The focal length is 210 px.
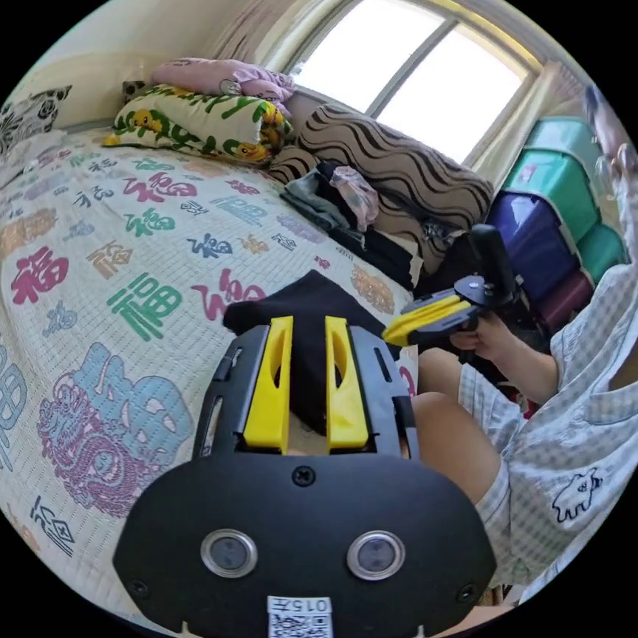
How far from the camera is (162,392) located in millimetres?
213

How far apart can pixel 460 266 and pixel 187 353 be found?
1.208 metres

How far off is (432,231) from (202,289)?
1.241m

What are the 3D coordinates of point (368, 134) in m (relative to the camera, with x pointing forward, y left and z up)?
(0.871, -0.291, 1.039)

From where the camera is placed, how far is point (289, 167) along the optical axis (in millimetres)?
1014

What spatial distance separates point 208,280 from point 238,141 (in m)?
0.928

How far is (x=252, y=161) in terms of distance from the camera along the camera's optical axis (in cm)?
95.2

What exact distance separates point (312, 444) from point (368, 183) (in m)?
1.261

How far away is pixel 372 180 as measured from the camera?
101.3cm

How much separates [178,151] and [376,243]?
1.159 meters

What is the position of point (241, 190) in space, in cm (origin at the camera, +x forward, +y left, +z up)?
(70.0, 30.6, 51.2)

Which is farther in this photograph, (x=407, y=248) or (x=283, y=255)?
(x=407, y=248)

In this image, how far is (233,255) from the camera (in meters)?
0.441

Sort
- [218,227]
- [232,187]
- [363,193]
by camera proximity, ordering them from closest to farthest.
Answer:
1. [218,227]
2. [232,187]
3. [363,193]

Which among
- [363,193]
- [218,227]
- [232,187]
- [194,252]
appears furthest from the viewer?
[363,193]

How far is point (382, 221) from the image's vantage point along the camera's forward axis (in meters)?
1.076

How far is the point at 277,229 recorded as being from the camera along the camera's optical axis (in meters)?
0.624

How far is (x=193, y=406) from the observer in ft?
0.746

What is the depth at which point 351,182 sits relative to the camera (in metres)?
0.806

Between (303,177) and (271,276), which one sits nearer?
(271,276)

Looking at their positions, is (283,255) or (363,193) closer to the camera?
(283,255)

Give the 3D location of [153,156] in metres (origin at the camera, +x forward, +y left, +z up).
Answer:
(0.560, 0.738, 0.731)

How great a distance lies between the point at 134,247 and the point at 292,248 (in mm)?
421
